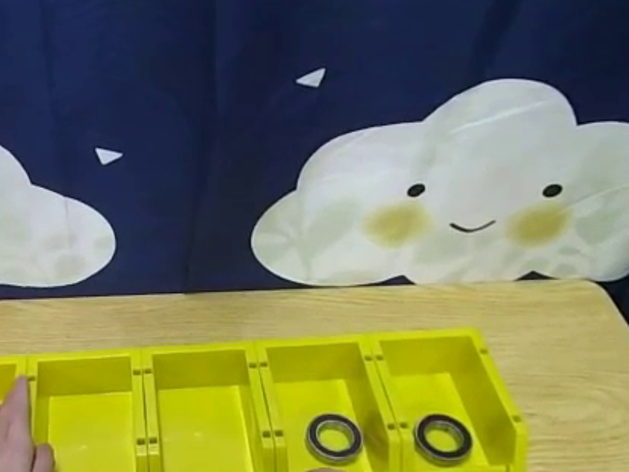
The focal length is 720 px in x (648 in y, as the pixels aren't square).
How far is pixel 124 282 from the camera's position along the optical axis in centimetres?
77.5

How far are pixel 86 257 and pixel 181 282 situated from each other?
0.111 metres

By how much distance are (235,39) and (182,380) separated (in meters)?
0.342

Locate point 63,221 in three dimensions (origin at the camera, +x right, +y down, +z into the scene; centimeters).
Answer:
(-25.0, -1.6, 69.4)

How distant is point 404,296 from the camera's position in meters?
0.851

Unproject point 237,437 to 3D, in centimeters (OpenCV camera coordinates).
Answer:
(-7.2, 21.0, 68.2)

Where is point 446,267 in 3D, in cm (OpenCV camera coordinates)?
(13.9, 3.9, 84.7)

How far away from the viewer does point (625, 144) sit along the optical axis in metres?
0.754

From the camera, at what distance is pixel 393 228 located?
2.571 feet

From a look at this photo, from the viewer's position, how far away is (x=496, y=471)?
2.226ft

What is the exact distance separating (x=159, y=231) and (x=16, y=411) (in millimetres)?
241

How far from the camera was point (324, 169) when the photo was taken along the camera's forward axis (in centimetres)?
71.0

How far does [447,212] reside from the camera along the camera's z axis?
0.781 m

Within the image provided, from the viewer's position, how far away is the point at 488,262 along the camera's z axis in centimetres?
85.1

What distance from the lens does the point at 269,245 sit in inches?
30.41
